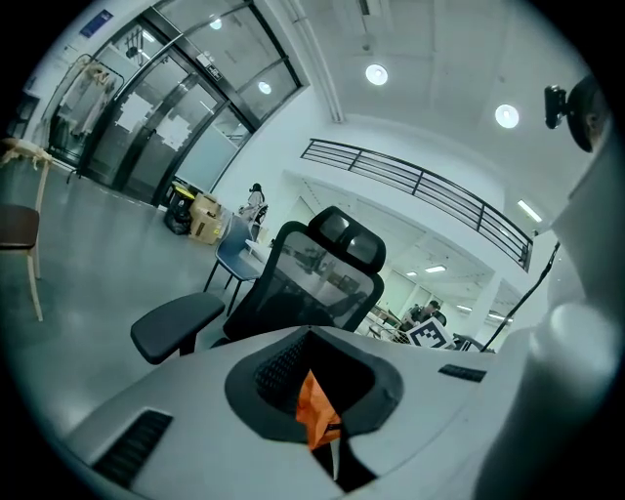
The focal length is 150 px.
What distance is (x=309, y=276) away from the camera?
571 millimetres

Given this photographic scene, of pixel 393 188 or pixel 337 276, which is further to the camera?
pixel 393 188

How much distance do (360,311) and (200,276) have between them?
1783 mm

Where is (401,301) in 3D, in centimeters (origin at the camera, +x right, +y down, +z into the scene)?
(468.3, 267.1, 683.7)

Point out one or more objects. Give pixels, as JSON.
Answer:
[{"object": "orange fabric bag", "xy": [315, 404]}]

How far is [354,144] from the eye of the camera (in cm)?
338.7

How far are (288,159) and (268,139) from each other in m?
0.859

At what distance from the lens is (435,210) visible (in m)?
2.270

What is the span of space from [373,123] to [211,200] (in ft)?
15.278

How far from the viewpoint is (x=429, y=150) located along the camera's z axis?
265.8 cm

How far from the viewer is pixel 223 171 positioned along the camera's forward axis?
2757 millimetres

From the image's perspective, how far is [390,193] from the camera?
2628 millimetres

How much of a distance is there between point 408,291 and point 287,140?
330.81 inches

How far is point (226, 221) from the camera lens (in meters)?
2.649

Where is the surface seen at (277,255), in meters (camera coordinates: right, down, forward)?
(-0.131, 0.019, 0.553)

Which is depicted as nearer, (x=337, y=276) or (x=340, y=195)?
(x=337, y=276)

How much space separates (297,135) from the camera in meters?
3.408

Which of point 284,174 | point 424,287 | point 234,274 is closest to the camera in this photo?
point 234,274
